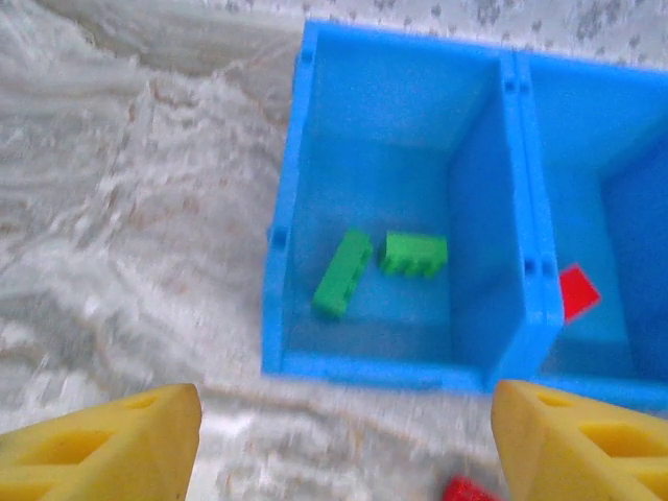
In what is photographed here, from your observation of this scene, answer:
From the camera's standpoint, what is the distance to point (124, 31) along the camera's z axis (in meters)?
0.412

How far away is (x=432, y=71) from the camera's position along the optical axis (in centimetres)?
30.8

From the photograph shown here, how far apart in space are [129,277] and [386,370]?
0.210 meters

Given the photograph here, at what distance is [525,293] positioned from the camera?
224mm

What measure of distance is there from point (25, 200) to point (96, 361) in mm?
153

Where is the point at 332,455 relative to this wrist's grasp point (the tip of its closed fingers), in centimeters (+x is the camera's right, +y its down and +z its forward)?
(-0.6, 10.8, 19.3)

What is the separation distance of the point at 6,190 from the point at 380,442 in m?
0.361

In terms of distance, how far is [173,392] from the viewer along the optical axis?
0.083 meters

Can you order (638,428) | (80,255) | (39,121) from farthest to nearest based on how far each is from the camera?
1. (39,121)
2. (80,255)
3. (638,428)

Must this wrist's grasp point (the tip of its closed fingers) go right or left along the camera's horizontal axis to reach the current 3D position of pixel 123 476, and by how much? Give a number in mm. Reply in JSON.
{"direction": "left", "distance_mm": 35}

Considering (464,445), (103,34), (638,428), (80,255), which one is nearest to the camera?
(638,428)

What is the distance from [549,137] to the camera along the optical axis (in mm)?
359

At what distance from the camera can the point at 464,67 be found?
0.302 meters

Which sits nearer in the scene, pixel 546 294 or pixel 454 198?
pixel 546 294

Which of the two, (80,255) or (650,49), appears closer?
(80,255)

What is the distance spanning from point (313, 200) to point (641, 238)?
0.277m

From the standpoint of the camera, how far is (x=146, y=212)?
34.0cm

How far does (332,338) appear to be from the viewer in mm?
314

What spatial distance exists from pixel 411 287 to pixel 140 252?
0.221m

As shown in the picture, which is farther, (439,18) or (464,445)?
(439,18)

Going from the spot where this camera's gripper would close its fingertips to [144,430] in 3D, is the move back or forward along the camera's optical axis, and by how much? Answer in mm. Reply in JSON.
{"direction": "back", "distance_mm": 23}

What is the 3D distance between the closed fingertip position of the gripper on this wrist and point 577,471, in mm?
47

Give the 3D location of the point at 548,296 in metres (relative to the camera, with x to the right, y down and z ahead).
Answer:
(0.116, 0.025, 0.225)

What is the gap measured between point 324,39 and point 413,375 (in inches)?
9.32

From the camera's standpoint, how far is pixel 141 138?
367 mm

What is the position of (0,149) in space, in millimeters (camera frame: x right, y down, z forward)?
(-292, -87, 349)

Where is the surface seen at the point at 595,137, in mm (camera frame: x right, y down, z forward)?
(224, -100, 355)
